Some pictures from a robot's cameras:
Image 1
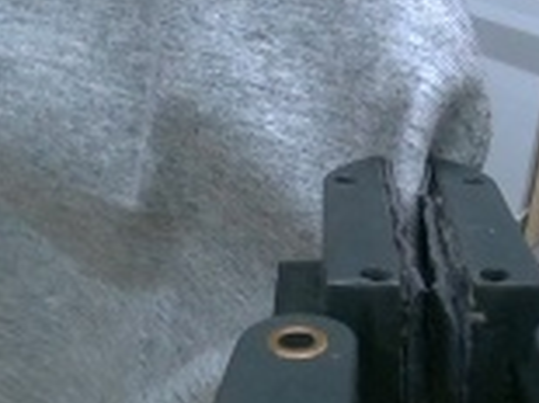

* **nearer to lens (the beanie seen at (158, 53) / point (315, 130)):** point (315, 130)
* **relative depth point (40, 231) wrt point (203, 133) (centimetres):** 4.1
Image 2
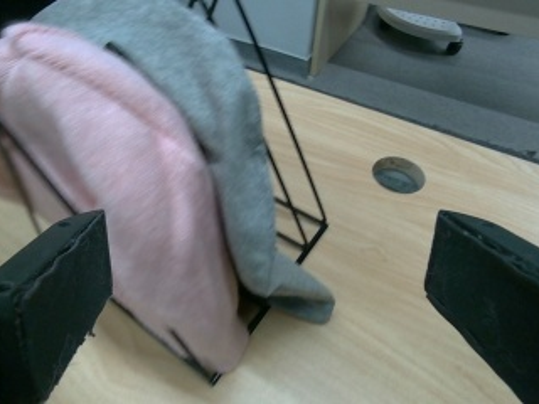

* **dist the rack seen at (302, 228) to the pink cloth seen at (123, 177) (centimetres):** 20.1
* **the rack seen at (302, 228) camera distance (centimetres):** 32.1
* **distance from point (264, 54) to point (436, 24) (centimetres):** 73.2
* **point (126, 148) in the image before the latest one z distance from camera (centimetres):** 15.6
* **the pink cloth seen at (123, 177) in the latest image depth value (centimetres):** 14.3
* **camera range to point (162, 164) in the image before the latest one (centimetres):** 15.0
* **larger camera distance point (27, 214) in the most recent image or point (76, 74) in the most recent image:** point (27, 214) in the most recent image
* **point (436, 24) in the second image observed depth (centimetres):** 159.4
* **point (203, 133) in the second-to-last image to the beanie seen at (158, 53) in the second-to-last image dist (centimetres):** 2.3
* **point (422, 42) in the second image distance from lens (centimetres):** 170.9
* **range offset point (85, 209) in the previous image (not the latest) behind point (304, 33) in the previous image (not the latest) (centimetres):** 3.5
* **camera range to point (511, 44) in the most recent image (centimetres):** 170.2
